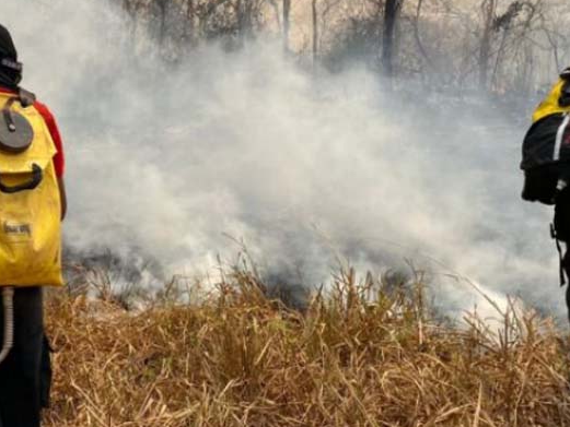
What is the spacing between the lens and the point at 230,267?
5109 millimetres

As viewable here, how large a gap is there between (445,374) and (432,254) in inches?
113

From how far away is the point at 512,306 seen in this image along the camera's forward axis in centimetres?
357

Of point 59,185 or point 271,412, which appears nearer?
point 59,185

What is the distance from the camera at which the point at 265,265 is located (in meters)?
5.65

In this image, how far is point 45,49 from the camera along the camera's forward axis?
13.0 metres

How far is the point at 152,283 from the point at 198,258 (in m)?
0.57

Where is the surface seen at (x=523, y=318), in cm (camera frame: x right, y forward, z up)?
(119, 374, -53)

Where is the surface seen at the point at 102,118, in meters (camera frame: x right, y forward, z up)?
(-3.27, 12.06, 1.70)

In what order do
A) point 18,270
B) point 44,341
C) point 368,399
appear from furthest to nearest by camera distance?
1. point 368,399
2. point 44,341
3. point 18,270

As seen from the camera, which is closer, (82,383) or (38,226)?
(38,226)

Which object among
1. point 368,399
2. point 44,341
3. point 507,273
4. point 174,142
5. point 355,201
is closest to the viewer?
point 44,341

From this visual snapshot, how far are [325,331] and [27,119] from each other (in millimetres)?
2150

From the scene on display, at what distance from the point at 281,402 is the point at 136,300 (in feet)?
7.15

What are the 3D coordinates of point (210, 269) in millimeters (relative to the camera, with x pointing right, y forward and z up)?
(-596, 5508, -443)

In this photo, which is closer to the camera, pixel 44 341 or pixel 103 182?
pixel 44 341

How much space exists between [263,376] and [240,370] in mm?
111

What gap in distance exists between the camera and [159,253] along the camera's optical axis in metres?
6.07

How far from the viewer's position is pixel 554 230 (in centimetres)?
342

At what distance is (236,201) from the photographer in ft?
24.0

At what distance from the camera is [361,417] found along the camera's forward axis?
2.99 meters

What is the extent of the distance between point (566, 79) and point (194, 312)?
228cm

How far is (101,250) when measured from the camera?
6.11m
